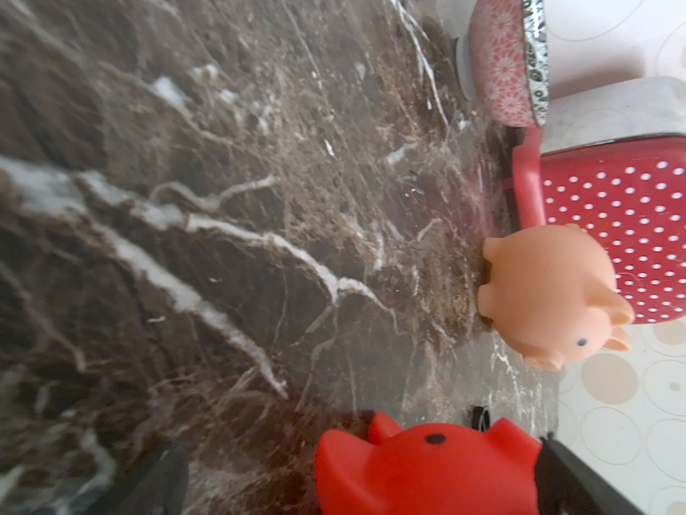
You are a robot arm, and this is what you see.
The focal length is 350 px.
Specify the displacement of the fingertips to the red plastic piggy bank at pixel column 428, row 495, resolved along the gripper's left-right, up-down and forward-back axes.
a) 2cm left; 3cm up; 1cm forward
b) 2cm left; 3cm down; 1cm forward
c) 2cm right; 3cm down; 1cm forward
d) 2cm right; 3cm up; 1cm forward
c
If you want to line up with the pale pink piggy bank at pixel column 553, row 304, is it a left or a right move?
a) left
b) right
b
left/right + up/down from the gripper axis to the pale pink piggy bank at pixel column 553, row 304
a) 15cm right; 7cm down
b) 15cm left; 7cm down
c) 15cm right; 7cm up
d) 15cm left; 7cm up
a
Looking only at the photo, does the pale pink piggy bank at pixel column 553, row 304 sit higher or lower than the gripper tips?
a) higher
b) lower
a
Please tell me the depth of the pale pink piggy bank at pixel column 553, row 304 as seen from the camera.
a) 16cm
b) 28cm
b
